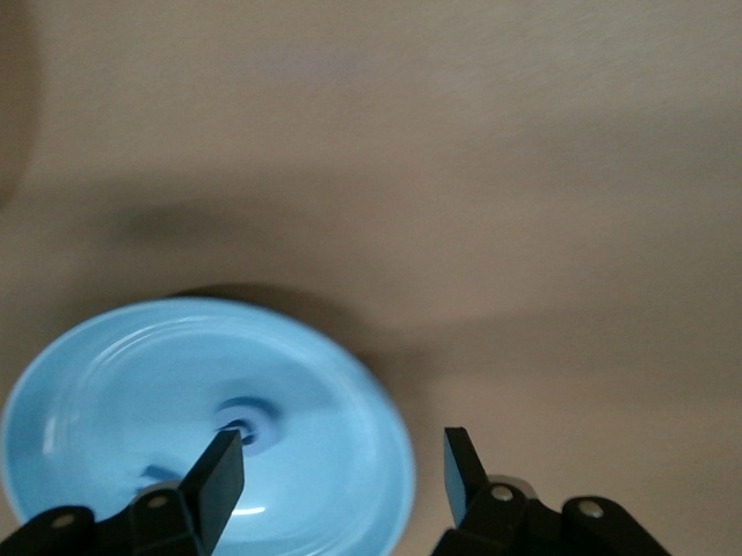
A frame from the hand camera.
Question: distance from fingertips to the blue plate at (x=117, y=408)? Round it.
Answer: 5 inches

